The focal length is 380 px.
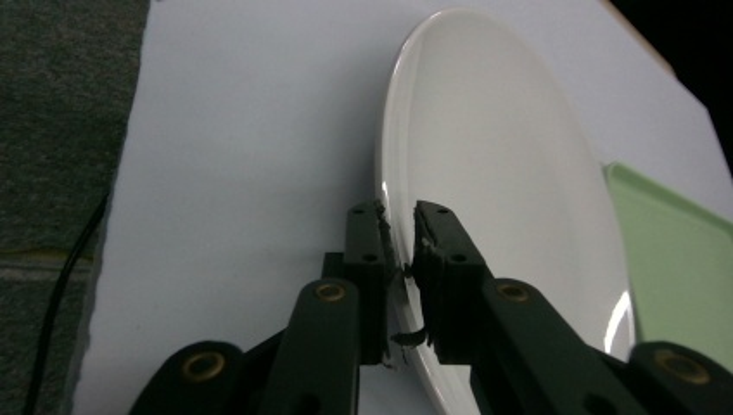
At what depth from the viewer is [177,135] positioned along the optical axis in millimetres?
106

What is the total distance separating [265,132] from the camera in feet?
0.404

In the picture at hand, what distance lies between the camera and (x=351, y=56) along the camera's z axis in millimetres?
155

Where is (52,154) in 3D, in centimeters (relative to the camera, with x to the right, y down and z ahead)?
(-49.2, -8.3, 58.4)

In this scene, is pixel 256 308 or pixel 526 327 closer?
pixel 526 327

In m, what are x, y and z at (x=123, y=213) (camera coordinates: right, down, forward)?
(-0.061, 0.001, 0.093)

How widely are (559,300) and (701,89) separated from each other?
128.8 centimetres

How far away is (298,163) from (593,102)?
29.7 centimetres

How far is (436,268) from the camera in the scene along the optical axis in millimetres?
79

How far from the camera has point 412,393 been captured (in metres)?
0.137

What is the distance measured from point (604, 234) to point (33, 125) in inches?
30.07

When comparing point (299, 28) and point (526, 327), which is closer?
point (526, 327)

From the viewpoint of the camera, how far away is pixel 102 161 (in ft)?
2.038

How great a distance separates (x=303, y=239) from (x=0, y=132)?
0.689 meters

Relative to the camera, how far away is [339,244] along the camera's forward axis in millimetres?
128

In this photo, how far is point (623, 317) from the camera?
0.705 ft

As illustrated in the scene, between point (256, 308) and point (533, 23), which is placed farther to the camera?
point (533, 23)

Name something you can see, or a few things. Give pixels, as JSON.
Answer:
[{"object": "plate", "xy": [502, 173]}]
